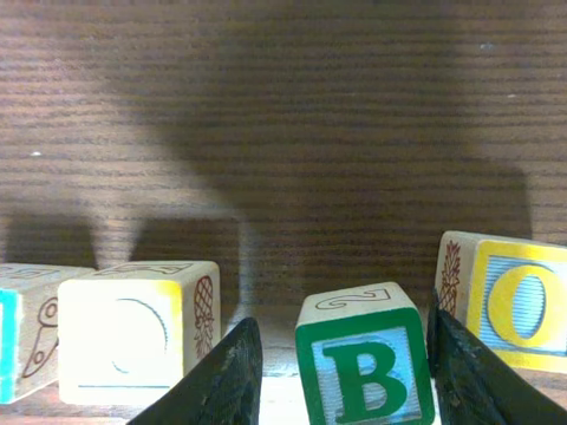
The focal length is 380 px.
Which way would a fan aimed from the blank cream-faced cube near (138, 319) at the yellow cube near (514, 283) push the air, right or left as seen by the camera?
right

Would turning the camera left swing it toward or away from the blank cream-faced cube near (138, 319)?
toward

